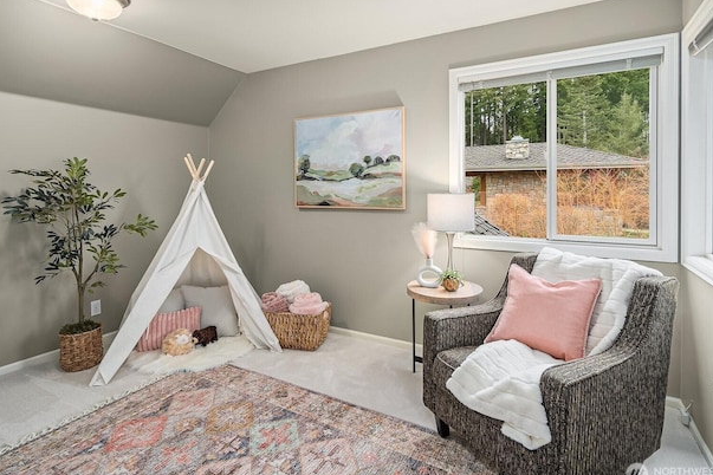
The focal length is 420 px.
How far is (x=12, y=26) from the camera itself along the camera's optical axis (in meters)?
2.68

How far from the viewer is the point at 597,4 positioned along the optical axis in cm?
268

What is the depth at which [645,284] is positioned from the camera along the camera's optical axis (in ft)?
6.22

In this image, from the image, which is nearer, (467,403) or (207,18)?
(467,403)

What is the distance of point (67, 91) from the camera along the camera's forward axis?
3277mm

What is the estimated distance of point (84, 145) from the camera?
348 centimetres

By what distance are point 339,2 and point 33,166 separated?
8.34ft

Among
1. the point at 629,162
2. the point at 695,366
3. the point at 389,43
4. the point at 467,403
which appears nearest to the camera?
the point at 467,403

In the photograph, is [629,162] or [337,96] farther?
[337,96]

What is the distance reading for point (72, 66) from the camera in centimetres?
314

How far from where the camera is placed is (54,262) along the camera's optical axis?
125 inches

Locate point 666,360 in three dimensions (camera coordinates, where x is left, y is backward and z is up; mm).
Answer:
(-1409, -1915, -562)

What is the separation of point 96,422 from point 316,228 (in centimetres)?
222

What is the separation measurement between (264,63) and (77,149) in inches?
68.4

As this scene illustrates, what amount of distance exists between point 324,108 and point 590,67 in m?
2.10

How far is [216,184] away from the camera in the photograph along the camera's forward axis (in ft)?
14.9

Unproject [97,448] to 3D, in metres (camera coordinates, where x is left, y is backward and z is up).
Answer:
(1.31, -2.13, -1.07)

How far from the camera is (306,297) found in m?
3.52

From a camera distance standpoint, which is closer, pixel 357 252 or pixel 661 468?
pixel 661 468

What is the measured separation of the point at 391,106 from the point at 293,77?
1097 millimetres

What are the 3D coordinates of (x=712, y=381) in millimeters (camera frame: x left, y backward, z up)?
(-1698, -2007, -685)

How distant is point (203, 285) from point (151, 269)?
2.28 ft

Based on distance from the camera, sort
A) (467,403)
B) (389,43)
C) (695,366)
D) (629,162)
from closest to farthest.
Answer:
(467,403) → (695,366) → (629,162) → (389,43)
